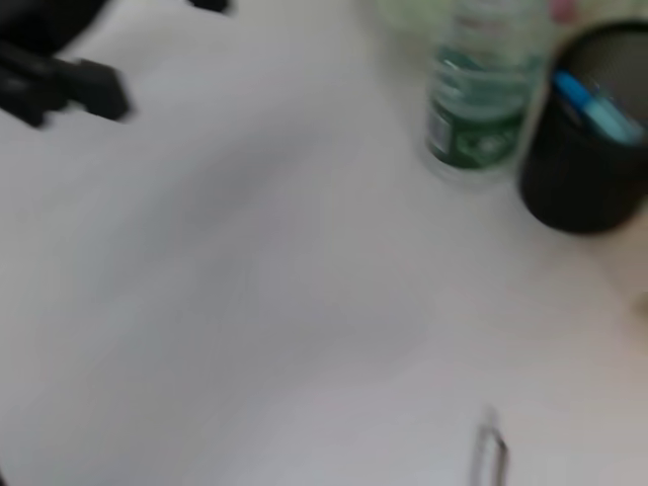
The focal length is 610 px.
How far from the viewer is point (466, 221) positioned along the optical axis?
40.1cm

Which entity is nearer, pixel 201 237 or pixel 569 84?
pixel 569 84

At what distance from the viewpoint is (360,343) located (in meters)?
0.373

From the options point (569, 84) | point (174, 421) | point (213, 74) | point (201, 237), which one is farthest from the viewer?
point (213, 74)

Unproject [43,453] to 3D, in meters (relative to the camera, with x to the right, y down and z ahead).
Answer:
(-0.171, 0.124, 0.367)

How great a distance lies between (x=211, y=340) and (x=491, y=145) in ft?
0.683

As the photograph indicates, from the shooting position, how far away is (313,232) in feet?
1.344

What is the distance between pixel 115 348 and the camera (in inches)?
15.36

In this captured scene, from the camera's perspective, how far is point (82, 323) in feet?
1.312

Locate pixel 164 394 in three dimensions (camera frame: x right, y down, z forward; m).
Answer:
(-0.101, 0.091, 0.374)

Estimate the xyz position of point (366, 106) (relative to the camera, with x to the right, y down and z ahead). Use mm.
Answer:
(26, -101, 449)

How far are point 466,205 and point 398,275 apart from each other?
0.067 meters

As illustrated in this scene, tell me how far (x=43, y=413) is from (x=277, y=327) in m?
0.151

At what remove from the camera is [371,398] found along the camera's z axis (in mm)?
359

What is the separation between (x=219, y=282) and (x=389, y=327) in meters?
0.115

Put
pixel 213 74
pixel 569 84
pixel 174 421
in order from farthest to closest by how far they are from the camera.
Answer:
pixel 213 74, pixel 174 421, pixel 569 84

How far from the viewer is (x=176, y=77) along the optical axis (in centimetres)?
48.3

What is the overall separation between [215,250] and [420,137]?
16.3cm

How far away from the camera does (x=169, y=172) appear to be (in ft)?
1.455

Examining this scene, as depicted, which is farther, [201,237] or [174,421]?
[201,237]

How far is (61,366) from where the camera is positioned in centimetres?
38.9

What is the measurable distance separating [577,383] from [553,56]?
188 mm

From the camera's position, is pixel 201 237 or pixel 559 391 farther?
pixel 201 237
